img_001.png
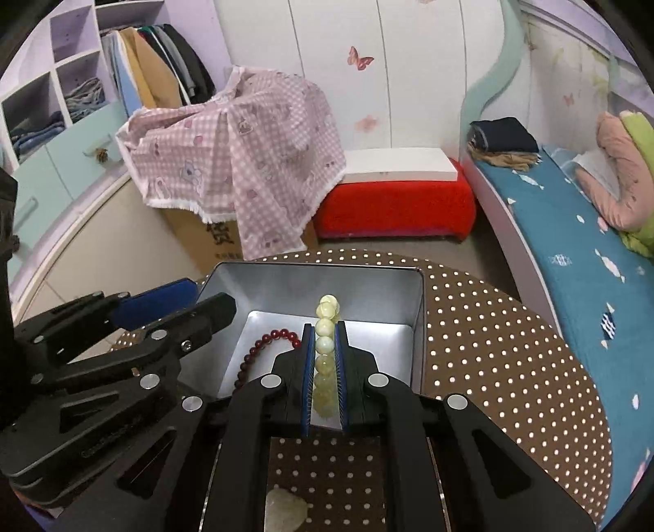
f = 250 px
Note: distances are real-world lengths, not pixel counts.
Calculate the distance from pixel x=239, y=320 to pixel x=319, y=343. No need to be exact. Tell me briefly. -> approx 110 mm
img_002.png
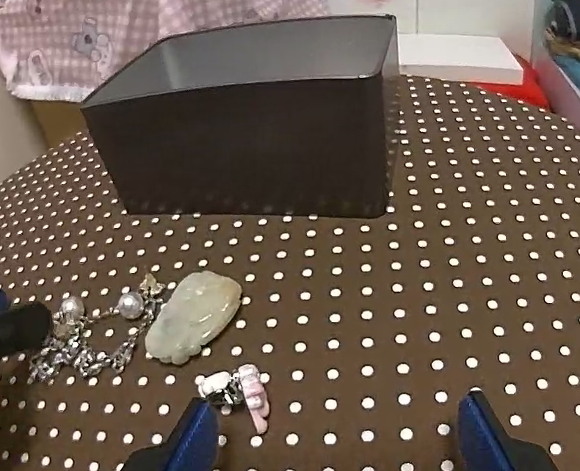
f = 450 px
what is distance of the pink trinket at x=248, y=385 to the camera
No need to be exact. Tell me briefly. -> 138 mm, roughly.
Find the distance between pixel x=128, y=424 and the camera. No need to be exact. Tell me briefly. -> That's 146 mm.
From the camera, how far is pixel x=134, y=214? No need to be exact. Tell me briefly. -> About 242 mm.
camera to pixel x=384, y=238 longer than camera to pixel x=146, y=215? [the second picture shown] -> No
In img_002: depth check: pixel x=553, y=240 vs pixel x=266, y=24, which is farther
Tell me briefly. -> Looks like pixel x=266, y=24.
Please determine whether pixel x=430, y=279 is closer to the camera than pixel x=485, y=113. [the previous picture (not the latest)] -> Yes
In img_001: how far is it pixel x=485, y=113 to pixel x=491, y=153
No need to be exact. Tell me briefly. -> Somewhere around 294 mm.
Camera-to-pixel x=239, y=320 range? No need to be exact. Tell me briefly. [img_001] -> Estimated at 204 mm.
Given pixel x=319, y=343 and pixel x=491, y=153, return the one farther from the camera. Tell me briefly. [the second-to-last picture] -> Pixel x=491, y=153 lies farther out.
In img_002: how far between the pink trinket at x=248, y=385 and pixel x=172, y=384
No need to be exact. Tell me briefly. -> Just about 36 mm.
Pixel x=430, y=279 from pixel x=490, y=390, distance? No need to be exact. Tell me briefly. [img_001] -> 111 mm or so.
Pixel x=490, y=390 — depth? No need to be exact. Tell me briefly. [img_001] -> Its depth is about 137 mm.
